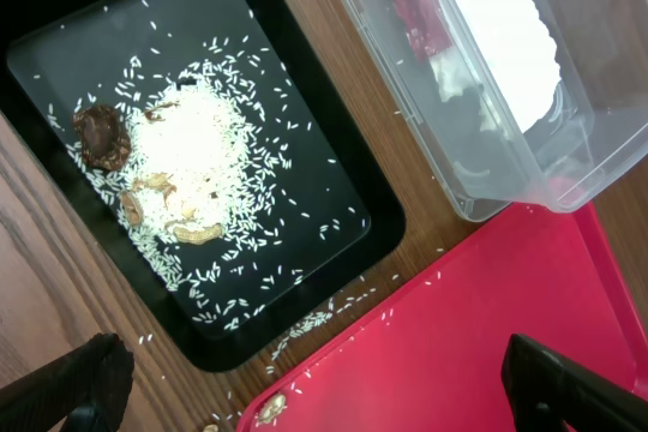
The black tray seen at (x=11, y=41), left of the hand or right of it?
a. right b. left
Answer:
b
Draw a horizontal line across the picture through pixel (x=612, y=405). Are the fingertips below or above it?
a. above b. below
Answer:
a
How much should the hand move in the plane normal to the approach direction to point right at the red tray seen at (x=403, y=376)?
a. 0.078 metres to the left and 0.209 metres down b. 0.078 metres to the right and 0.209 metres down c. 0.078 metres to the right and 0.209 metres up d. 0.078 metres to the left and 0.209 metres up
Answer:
b
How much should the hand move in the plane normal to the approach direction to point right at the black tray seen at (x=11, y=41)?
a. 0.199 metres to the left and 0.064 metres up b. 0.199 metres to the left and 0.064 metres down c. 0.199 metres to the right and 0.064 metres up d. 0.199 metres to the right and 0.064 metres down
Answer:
a
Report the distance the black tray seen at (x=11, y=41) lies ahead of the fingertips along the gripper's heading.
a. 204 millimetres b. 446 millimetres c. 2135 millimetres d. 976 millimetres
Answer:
a
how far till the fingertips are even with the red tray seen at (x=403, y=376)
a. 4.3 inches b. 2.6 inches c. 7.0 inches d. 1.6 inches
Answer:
c
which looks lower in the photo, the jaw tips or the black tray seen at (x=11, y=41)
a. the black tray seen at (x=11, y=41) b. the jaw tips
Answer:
b
